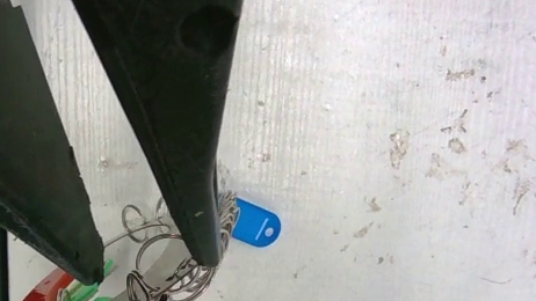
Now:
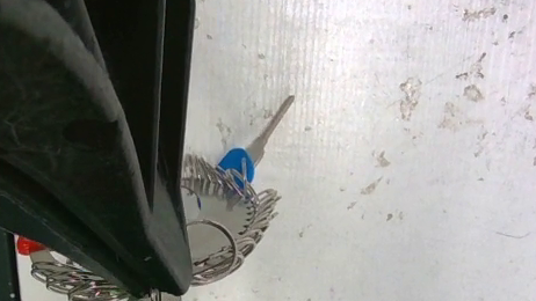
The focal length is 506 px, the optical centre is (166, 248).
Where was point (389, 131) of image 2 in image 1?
[379, 178]
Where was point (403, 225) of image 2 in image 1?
[393, 268]
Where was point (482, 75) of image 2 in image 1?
[464, 130]
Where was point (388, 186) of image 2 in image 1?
[379, 231]
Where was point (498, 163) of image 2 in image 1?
[481, 212]
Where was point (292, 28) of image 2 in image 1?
[291, 78]
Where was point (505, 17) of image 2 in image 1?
[483, 79]
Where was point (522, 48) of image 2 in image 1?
[499, 106]
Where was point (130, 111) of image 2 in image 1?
moved
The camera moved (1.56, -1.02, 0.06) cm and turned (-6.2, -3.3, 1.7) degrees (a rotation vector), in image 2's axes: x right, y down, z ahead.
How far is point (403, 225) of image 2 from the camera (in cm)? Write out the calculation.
In image 1: (393, 268)
Lens distortion: small
With the camera's turn undone = (393, 268) rotated by (6.2, 3.3, -1.7) degrees = (429, 206)
Shift in x = 429 - 403 = 26 px
Pixels from centre = 429 - 166 = 263 px
Depth = (focal length * move right - pixels from centre * move ahead) / shift = (506 * 1.56 - 263 * 0.06) / 26 = (789.36 - 15.78) / 26 = 773.58 / 26 = 29.8 cm
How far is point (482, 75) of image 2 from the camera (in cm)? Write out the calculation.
In image 1: (464, 130)
Lens distortion: small
With the camera's turn undone = (464, 130) rotated by (6.2, 3.3, -1.7) degrees = (511, 55)
Shift in x = 511 - 482 = 29 px
Pixels from centre = 511 - 166 = 345 px
Depth = (focal length * move right - pixels from centre * move ahead) / shift = (506 * 1.56 - 345 * 0.06) / 29 = (789.36 - 20.7) / 29 = 768.66 / 29 = 26.5 cm
